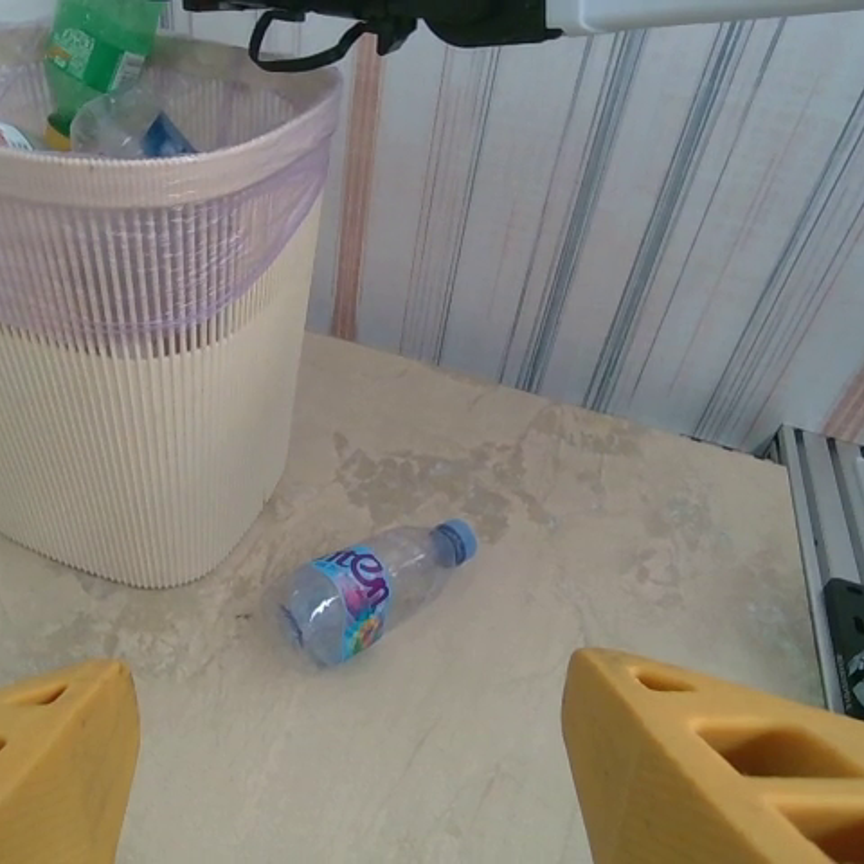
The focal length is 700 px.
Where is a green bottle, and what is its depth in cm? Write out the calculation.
Position in the image: (99, 45)
Endpoints: (45, 62), (144, 62)
Size in pixels = 144 - 45 = 99 px
Actual size ≈ 6.3 cm
Depth = focal length · actual size / size in pixels = 700 · 6.3 / 99 = 44.5 cm
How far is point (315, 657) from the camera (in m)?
0.434
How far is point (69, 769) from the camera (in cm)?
7.4
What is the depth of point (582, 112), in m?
0.621
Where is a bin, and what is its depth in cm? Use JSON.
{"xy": [103, 314], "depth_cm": 33.5}
